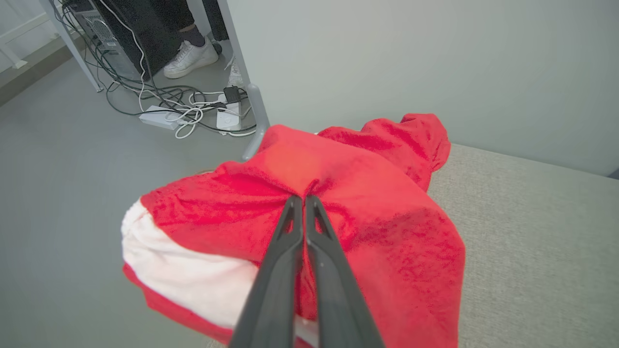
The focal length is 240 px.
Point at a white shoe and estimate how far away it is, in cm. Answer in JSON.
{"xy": [194, 57], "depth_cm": 120.2}
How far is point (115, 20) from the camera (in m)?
0.94
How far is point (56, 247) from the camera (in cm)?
67.3
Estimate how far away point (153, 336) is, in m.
0.50
